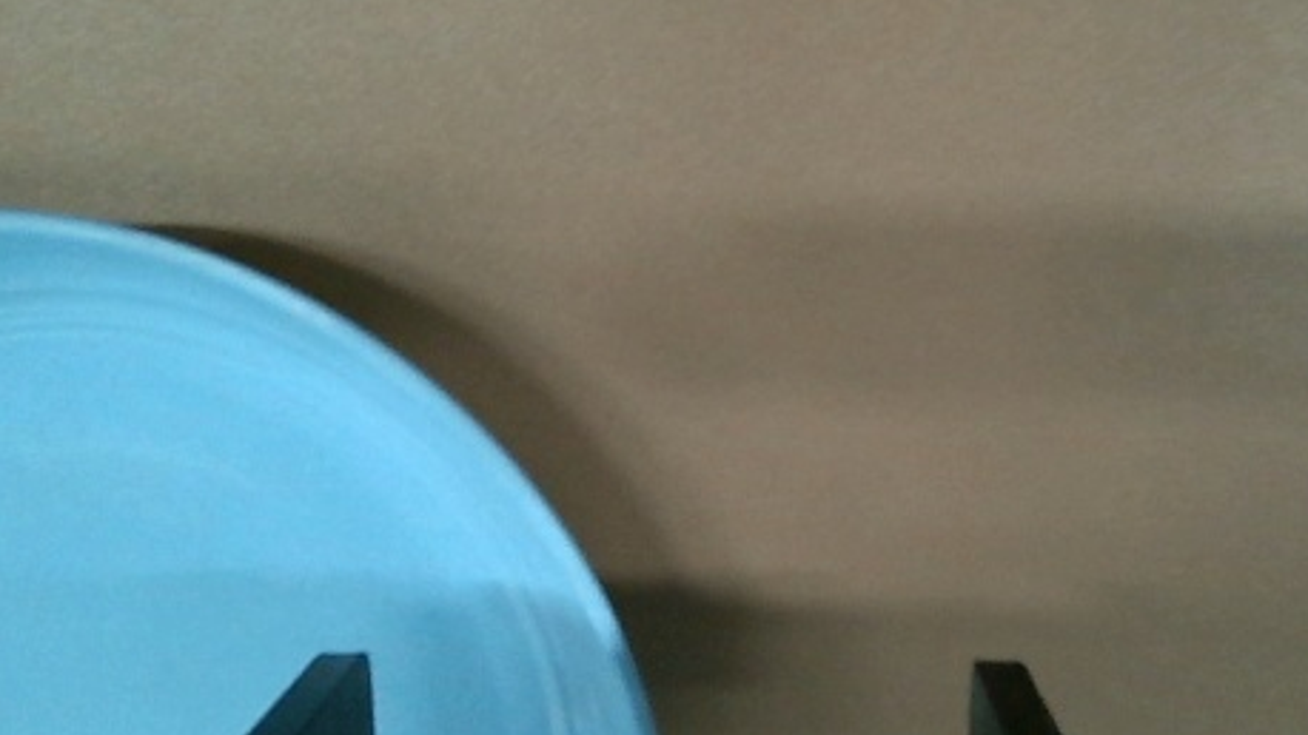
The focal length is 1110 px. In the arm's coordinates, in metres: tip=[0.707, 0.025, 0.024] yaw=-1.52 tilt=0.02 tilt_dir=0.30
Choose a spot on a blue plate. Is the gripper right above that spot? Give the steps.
Blue plate: at (135, 480)
Where the gripper would land: (690, 627)
Gap right in the picture: about -0.090 m
Gap up in the picture: about 0.030 m
Picture right, in the arm's axes = (cos(yaw), sin(yaw)) = (cos(-1.52), sin(-1.52)) = (0.051, -0.999)
Picture up, in the arm's axes = (-sin(yaw), cos(yaw)) = (0.999, 0.051)
Move = gap right * picture right + gap up * picture up = -0.090 * (0.051, -0.999) + 0.030 * (0.999, 0.051) = (0.025, 0.091) m
New position = tip + move = (0.707, 0.025) + (0.025, 0.091) = (0.732, 0.116) m
Length of the move = sqrt(0.025^2 + 0.091^2) = 0.094 m
Lined up (within 0.02 m)? 0.094 >= 0.02, so no
